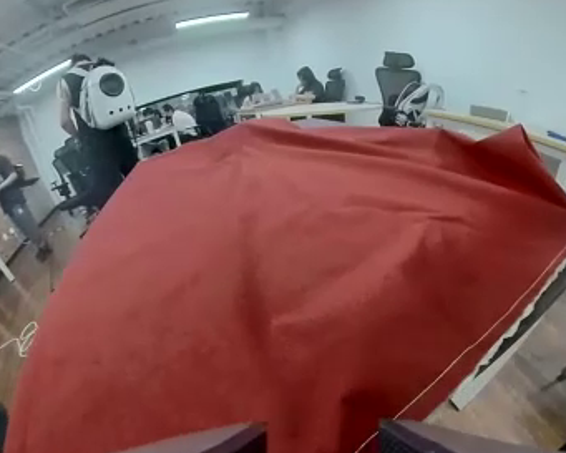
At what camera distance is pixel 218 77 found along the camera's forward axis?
5409 mm

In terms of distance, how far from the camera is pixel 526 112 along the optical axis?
1.159 meters

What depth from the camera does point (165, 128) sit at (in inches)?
158.42

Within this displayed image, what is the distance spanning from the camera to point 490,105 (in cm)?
178.9

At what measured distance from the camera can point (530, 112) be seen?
114.4 cm

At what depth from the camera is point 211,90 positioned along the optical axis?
5484 millimetres

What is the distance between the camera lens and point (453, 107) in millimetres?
2166

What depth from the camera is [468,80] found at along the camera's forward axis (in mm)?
1917

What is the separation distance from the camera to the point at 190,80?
5224 millimetres
